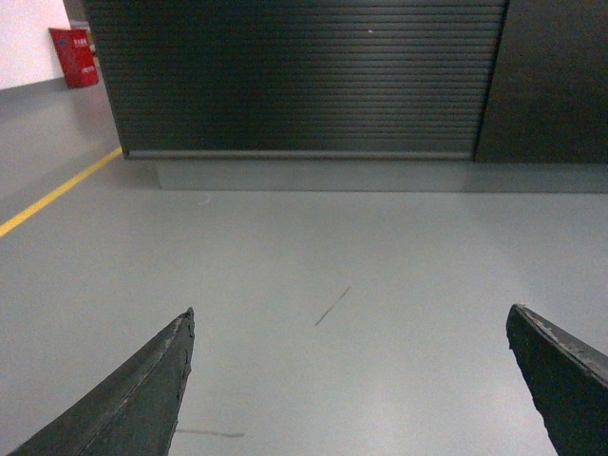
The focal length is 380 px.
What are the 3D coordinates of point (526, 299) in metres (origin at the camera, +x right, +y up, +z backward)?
(0.538, -0.158, -0.953)

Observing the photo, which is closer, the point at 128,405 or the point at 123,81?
the point at 128,405

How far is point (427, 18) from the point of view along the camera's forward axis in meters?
1.131

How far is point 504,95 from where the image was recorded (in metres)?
1.216

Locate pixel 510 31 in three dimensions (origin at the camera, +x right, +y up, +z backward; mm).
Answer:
(590, 607, -1129)

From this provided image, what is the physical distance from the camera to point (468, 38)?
1151mm

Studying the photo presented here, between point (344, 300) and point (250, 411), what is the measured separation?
36.2 cm

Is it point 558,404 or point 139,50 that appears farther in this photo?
point 139,50

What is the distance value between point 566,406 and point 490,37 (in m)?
1.334

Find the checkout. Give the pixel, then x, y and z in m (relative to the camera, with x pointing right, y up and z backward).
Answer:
(304, 76), at (-0.022, 0.509, -1.212)

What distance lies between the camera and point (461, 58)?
1.178 meters

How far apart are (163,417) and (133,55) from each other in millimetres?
1392

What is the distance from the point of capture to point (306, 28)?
1.153m

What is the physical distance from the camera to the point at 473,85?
3.979 ft

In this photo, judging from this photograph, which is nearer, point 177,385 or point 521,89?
point 177,385

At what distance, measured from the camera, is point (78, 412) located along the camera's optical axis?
0.067 metres

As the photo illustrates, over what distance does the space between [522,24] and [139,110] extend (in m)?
1.228

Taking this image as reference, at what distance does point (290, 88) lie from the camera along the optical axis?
1.232m

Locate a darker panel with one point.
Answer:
(556,80)
